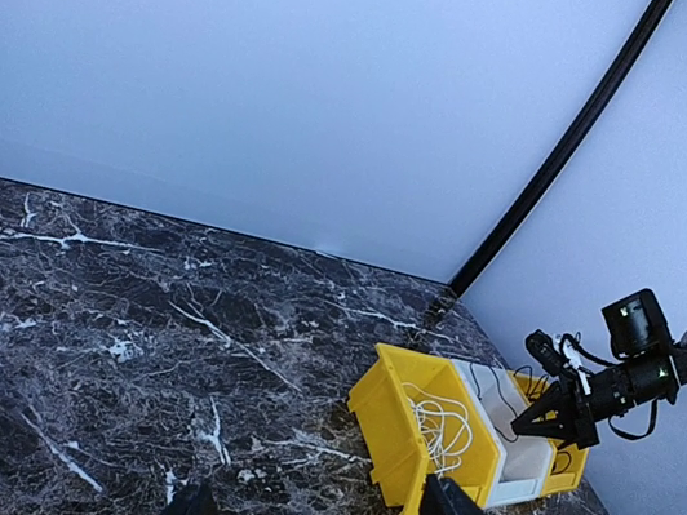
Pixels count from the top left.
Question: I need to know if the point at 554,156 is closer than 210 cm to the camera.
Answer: yes

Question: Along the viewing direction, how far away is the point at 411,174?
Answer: 75.6 cm

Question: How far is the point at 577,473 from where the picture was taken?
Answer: 53.2 cm

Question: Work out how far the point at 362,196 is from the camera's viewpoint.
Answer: 74.3 cm

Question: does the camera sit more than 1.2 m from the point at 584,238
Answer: no

